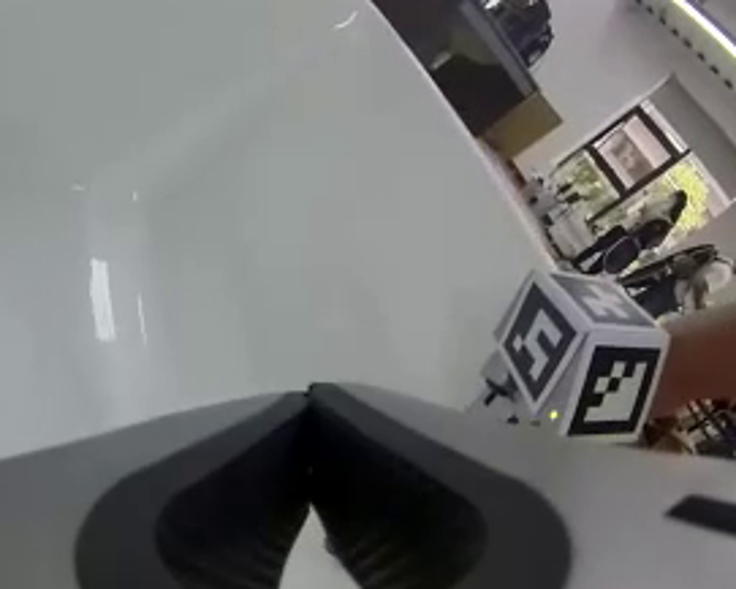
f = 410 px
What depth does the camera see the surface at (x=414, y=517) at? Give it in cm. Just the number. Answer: 9
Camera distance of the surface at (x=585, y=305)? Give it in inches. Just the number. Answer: 9
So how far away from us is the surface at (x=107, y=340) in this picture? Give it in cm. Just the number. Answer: 41
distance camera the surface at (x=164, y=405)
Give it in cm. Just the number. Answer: 44
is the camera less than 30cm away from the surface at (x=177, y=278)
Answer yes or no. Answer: no
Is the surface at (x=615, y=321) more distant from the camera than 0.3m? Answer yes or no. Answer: no
